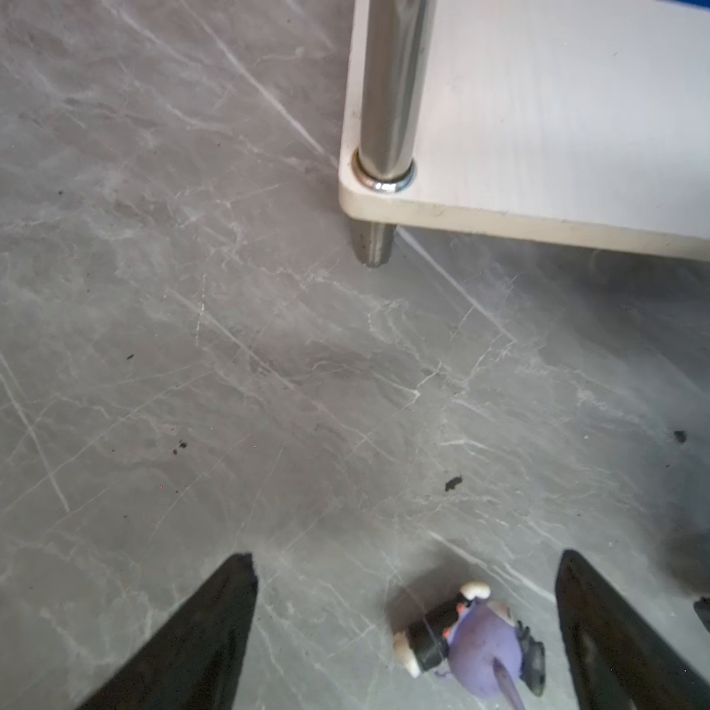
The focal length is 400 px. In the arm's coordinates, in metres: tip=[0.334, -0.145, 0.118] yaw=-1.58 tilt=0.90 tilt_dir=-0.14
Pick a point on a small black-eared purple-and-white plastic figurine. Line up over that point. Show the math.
Small black-eared purple-and-white plastic figurine: at (468, 632)
Spot straight below the gripper: (363, 557)
Offset right in the image ≈ 0.040 m
Offset up in the image ≈ -0.025 m
Image right, in the arm's axes = (cos(yaw), sin(yaw)) = (cos(-1.58), sin(-1.58)) = (-0.009, -1.000)
Image up, in the arm's axes = (-sin(yaw), cos(yaw)) = (1.000, -0.009)
Move = offset right * image right + offset up * image up = 0.040 * (-0.009, -1.000) + (-0.025) * (1.000, -0.009) = (-0.025, -0.040) m
Goal = tip + move = (0.334, -0.145) + (-0.025, -0.040) = (0.309, -0.185) m
Distance to move = sqrt((-0.025)^2 + (-0.040)^2) = 0.047 m
Already lined up (within 0.02 m)? 0.047 >= 0.02, so no
